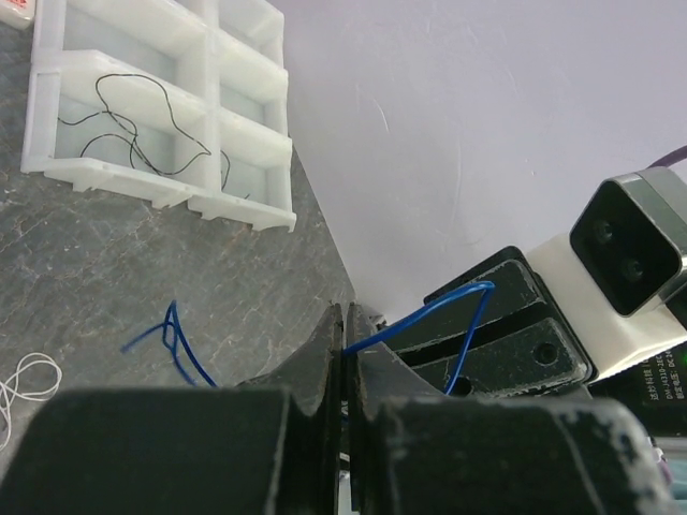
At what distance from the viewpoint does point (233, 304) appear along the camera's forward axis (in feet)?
1.968

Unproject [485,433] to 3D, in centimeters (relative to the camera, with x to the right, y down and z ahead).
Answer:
(1.0, 1.3, 3.1)

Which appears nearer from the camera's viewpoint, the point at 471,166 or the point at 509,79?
the point at 509,79

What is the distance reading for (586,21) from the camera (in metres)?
0.540

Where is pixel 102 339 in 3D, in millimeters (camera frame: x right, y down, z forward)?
(-270, 88, 454)

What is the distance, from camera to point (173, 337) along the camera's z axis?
52.2 cm

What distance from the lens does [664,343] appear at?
154 mm

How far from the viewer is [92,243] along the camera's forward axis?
1.528 feet

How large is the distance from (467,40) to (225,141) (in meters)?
0.383

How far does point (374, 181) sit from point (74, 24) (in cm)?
48.8

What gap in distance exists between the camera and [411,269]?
81.2 cm

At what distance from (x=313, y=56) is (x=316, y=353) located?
0.757 m

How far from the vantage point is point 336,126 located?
776mm

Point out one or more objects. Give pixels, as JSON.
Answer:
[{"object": "blue cable", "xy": [419, 318]}]

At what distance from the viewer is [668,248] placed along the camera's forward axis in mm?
136

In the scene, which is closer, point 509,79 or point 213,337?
point 213,337

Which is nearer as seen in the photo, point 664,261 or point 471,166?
point 664,261

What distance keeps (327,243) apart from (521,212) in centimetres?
34.3
